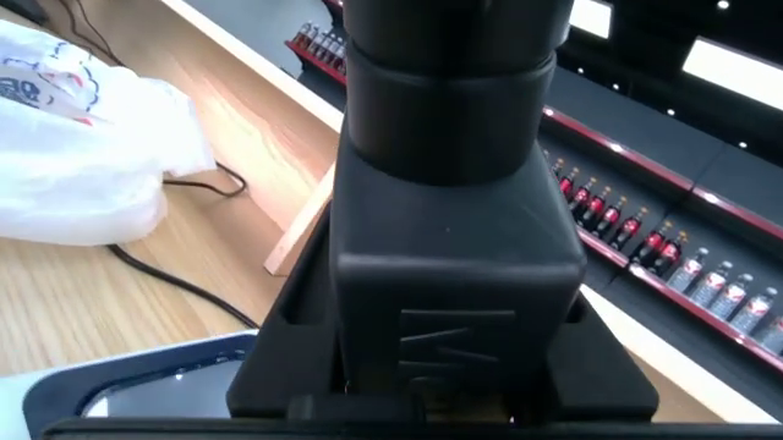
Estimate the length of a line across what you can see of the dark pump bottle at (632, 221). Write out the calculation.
Real span ≈ 20.5 cm
Endpoints: (614, 248), (643, 207)
Span in pixels = √((643 - 614)² + (248 - 207)²) = 50 px
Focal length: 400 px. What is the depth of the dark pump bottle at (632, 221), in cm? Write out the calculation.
Distance = focal length · real span / span in pixels = 400 · 20.5 / 50 = 164.0 cm
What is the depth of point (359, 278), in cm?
5.8
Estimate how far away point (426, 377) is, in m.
0.073
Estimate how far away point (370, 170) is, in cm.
6.9
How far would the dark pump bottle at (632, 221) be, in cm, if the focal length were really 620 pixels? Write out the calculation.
Distance = focal length · real span / span in pixels = 620 · 20.5 / 50 = 254.2 cm
